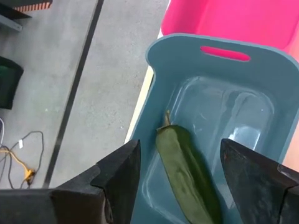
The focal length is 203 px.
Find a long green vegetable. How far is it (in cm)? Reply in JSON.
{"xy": [186, 168], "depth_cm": 21.0}
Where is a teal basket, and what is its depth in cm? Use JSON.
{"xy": [285, 82], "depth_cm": 16.3}
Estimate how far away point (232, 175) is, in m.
0.092
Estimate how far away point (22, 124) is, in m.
1.875
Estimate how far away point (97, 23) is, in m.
1.602
